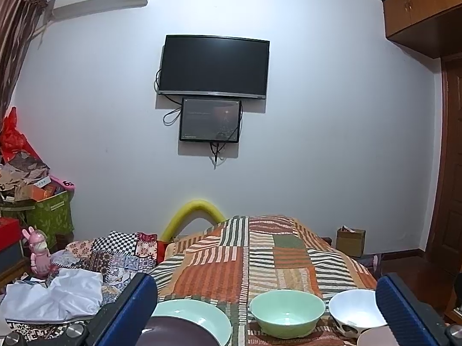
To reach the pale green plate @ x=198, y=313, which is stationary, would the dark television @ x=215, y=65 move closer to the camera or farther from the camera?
closer

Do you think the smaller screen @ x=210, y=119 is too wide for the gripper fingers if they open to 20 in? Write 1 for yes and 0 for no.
0

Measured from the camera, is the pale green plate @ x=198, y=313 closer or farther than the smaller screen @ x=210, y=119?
closer

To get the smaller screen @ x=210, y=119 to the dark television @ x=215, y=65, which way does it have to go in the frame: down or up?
up

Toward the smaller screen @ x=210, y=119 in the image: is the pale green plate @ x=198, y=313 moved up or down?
up

